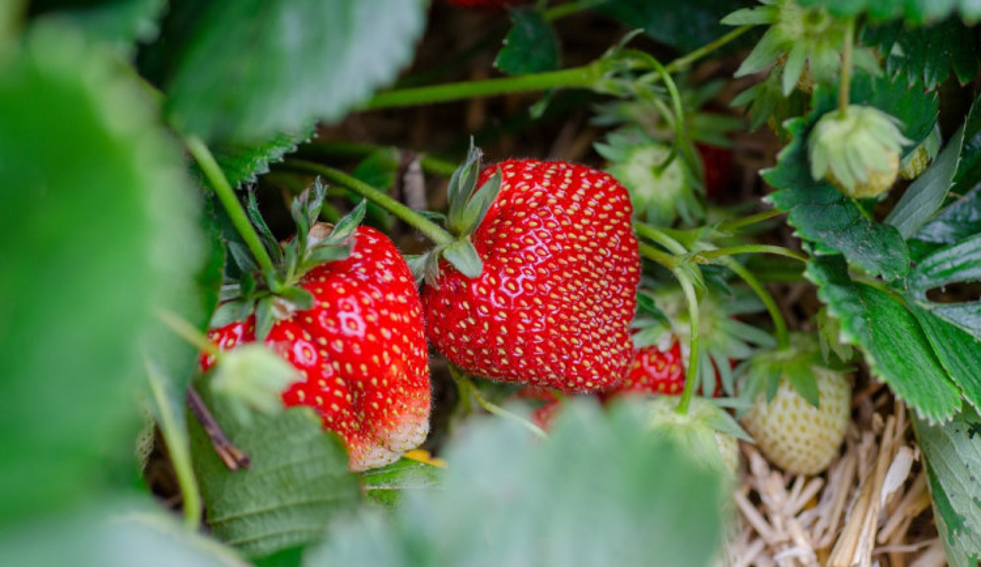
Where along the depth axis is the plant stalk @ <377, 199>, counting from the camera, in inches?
about 9.9 in
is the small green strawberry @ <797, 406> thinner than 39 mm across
yes
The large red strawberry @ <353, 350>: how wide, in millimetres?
about 36 mm
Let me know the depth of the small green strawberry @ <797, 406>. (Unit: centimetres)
about 27.7 cm
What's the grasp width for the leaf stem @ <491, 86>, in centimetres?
about 0.3 cm
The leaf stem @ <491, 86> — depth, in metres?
about 0.286 m
